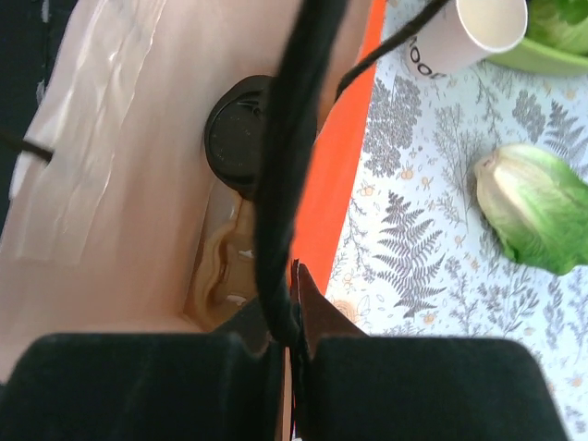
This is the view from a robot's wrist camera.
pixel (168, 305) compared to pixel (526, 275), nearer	Pixel (168, 305)
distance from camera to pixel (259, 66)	15.1 inches
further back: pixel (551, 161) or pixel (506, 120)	Pixel (506, 120)
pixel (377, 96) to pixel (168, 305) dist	13.5 inches
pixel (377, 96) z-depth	17.5 inches
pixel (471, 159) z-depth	18.8 inches
